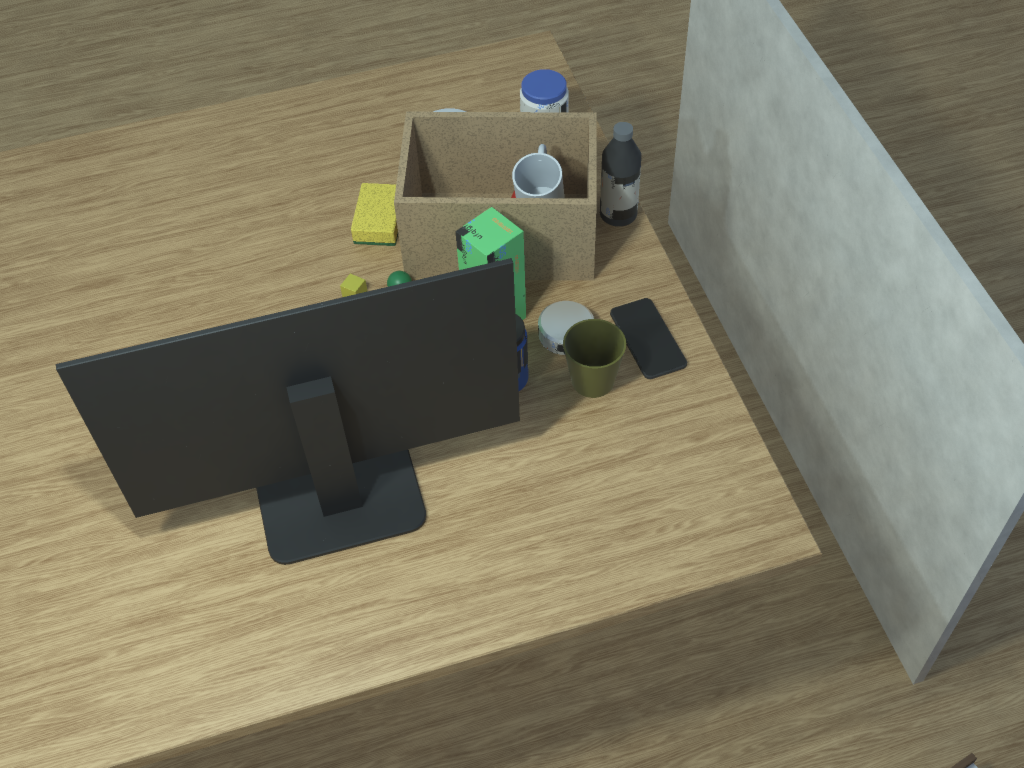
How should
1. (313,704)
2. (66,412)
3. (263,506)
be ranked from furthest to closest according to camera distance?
(66,412) → (263,506) → (313,704)

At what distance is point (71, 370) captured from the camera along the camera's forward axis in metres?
1.386

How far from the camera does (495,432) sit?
5.910 feet

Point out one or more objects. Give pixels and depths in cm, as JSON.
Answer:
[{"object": "monitor", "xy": [309, 406], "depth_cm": 151.3}, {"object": "phone", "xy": [648, 338], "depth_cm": 188.5}]

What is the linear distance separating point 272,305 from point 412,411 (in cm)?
44.3

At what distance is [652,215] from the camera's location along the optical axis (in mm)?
2911

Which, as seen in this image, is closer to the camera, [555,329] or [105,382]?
[105,382]

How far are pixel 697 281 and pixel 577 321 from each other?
975 mm

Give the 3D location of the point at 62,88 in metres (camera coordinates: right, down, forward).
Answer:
(-1.171, -0.770, 3.241)

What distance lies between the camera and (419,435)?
1.673m

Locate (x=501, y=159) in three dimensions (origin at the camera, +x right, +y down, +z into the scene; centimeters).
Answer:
(-1.7, -36.5, 202.2)

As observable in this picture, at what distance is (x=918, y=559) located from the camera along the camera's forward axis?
6.759 feet

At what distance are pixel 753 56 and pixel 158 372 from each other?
125.4 centimetres

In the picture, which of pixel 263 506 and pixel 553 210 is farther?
pixel 553 210

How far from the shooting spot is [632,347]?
6.155 feet

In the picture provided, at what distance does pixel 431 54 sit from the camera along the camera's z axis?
10.761 ft

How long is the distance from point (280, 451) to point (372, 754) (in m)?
0.787

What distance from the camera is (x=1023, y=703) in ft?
7.174
